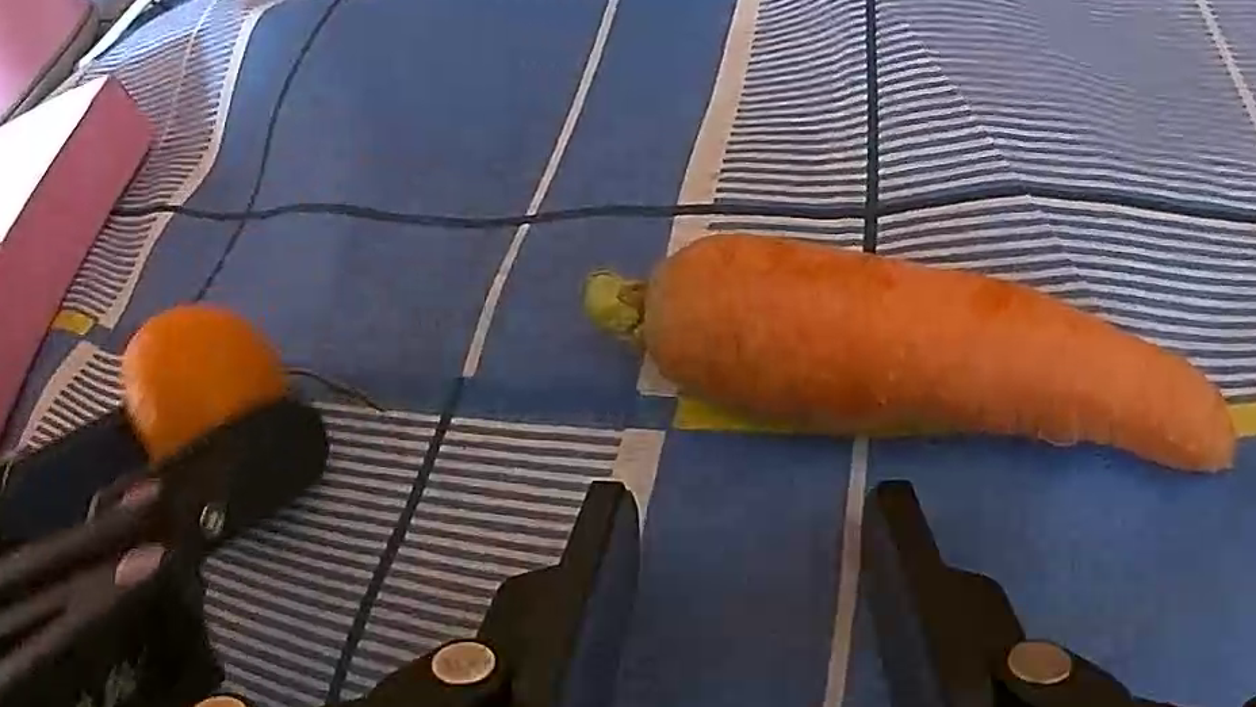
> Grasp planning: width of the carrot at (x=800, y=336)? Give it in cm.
2.6 cm
